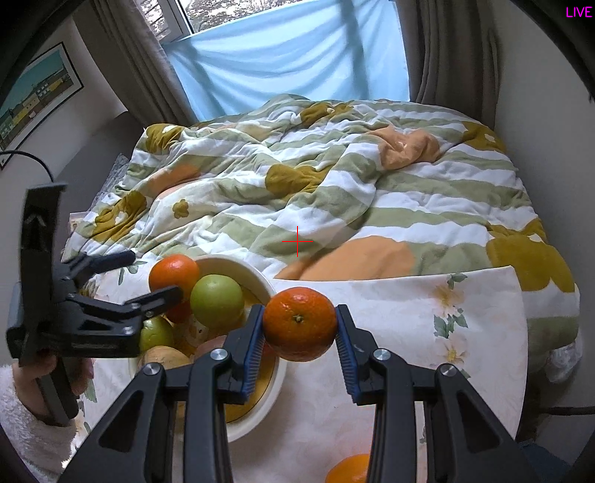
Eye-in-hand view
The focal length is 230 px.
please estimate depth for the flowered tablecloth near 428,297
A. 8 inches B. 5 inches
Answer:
A. 8 inches
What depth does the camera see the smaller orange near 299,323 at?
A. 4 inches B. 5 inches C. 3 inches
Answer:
A. 4 inches
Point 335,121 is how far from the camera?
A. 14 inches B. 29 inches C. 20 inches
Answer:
B. 29 inches
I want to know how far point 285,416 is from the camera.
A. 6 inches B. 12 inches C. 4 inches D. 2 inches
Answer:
A. 6 inches
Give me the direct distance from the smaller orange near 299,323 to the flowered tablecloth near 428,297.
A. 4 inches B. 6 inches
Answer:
B. 6 inches
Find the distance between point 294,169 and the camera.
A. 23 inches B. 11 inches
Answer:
A. 23 inches
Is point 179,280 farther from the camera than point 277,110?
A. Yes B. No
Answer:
B. No
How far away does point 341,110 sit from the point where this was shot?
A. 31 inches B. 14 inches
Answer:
A. 31 inches
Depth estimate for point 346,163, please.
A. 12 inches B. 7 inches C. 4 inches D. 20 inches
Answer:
D. 20 inches
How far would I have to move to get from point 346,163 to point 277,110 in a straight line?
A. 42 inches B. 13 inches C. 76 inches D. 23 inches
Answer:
D. 23 inches
